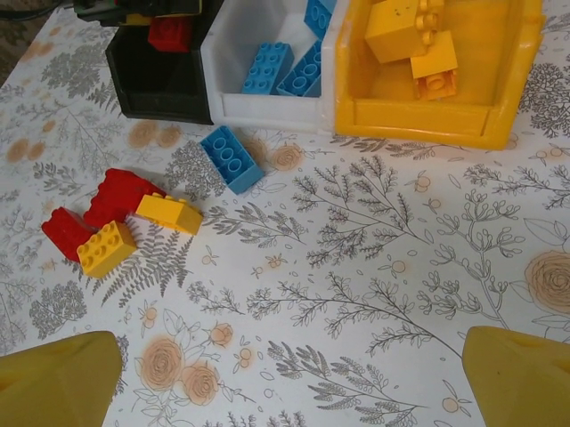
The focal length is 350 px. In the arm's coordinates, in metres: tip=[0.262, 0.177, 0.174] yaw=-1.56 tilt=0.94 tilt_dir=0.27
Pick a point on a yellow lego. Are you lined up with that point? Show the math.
Yellow lego: pixel (109, 246)
Spot straight below the gripper: (371, 366)
Error right in the picture ≈ -0.225 m
Error up in the picture ≈ 0.109 m
Picture right, in the arm's axes = (cos(yaw), sin(yaw)) = (cos(-1.56), sin(-1.56)) = (0.011, -1.000)
Picture up, in the arm's axes = (-sin(yaw), cos(yaw)) = (1.000, 0.011)
Move = error right × picture right + error up × picture up = -0.225 × (0.011, -1.000) + 0.109 × (1.000, 0.011) = (0.107, 0.226) m
New position = tip + move = (0.262, 0.177) + (0.107, 0.226) = (0.369, 0.403) m
Distance to move = √(0.107² + 0.226²) = 0.250 m
Lined up (within 0.02 m)? 0.250 ≥ 0.02, so no
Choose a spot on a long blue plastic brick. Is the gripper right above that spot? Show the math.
Long blue plastic brick: pixel (234, 164)
Spot straight below the gripper: (371, 366)
Error right in the picture ≈ -0.097 m
Error up in the picture ≈ 0.169 m
Picture right, in the arm's axes = (cos(yaw), sin(yaw)) = (cos(-1.56), sin(-1.56)) = (0.011, -1.000)
Picture up, in the arm's axes = (-sin(yaw), cos(yaw)) = (1.000, 0.011)
Move = error right × picture right + error up × picture up = -0.097 × (0.011, -1.000) + 0.169 × (1.000, 0.011) = (0.168, 0.099) m
New position = tip + move = (0.262, 0.177) + (0.168, 0.099) = (0.430, 0.276) m
Distance to move = √(0.168² + 0.099²) = 0.195 m
Lined up (within 0.02 m)? 0.195 ≥ 0.02, so no
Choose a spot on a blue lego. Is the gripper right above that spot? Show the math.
Blue lego: pixel (317, 15)
Spot straight below the gripper: (371, 366)
Error right in the picture ≈ -0.009 m
Error up in the picture ≈ 0.319 m
Picture right, in the arm's axes = (cos(yaw), sin(yaw)) = (cos(-1.56), sin(-1.56)) = (0.011, -1.000)
Picture up, in the arm's axes = (-sin(yaw), cos(yaw)) = (1.000, 0.011)
Move = error right × picture right + error up × picture up = -0.009 × (0.011, -1.000) + 0.319 × (1.000, 0.011) = (0.319, 0.013) m
New position = tip + move = (0.262, 0.177) + (0.319, 0.013) = (0.581, 0.190) m
Distance to move = √(0.319² + 0.013²) = 0.319 m
Lined up (within 0.02 m)? 0.319 ≥ 0.02, so no
